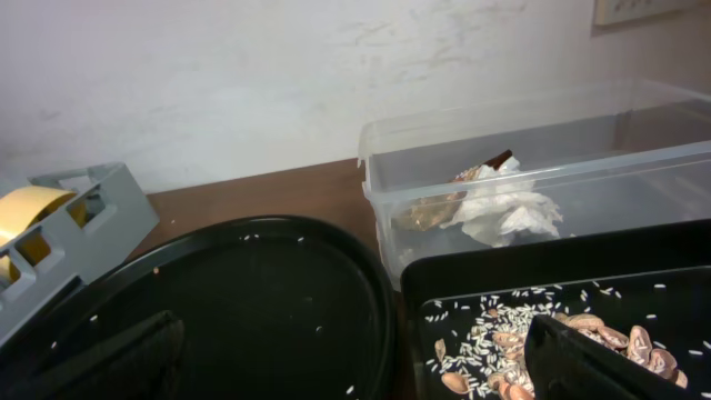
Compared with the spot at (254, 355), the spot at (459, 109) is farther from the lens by 12.5cm.
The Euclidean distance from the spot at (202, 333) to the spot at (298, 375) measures 11.2cm.
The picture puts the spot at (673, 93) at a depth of 35.6cm.
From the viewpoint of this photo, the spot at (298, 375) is 27.8cm away.
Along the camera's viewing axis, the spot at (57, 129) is 61.5cm out.
